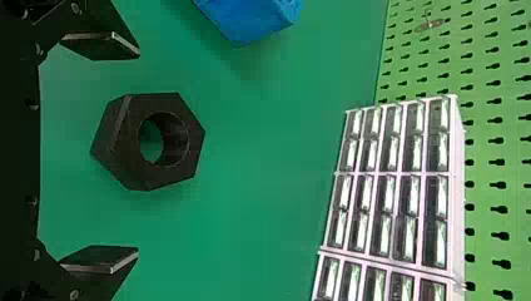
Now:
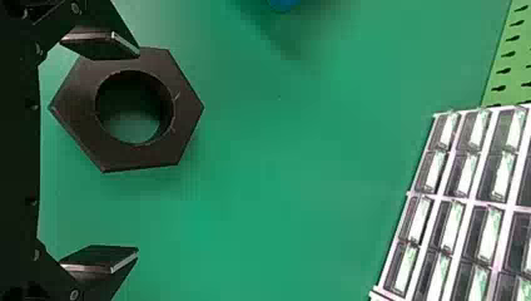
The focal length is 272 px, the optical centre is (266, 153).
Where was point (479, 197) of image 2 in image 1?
[381, 169]
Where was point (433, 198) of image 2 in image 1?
[353, 174]
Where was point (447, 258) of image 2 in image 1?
[366, 215]
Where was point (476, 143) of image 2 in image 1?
[375, 132]
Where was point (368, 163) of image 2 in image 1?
[307, 155]
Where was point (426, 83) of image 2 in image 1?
[339, 88]
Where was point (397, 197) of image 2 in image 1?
[328, 177]
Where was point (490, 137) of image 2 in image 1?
[383, 127]
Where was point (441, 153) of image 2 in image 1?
[354, 141]
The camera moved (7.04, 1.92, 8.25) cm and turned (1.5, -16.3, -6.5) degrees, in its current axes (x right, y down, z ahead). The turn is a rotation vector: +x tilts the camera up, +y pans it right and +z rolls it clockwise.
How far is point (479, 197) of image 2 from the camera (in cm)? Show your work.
Match in image 1: (381, 169)
Lens distortion: small
Without the rotation = (381, 169) rotated by (-1.5, 16.3, 6.5) degrees = (485, 200)
Parallax in x = 485 - 479 = 6 px, too small to triangulate
Depth ≈ 36.9 cm
